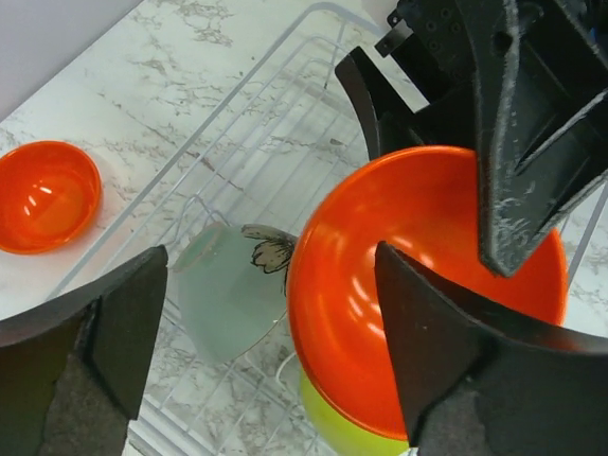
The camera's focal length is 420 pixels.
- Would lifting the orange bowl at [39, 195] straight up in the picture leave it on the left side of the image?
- Yes
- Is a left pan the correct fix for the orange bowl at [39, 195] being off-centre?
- Yes
